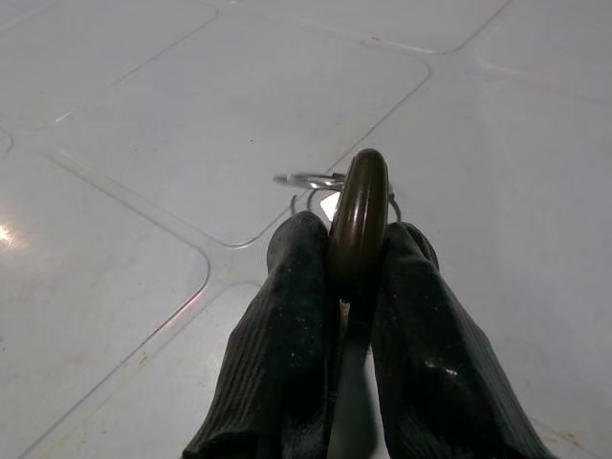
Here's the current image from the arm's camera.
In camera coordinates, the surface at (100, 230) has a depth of 120 millimeters.
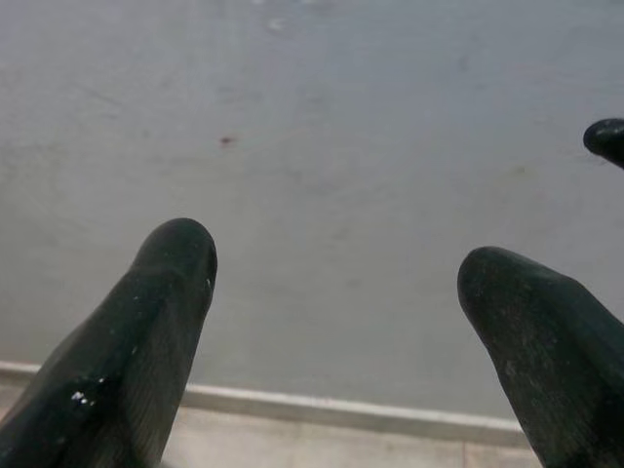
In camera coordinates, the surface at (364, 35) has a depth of 373 millimeters.
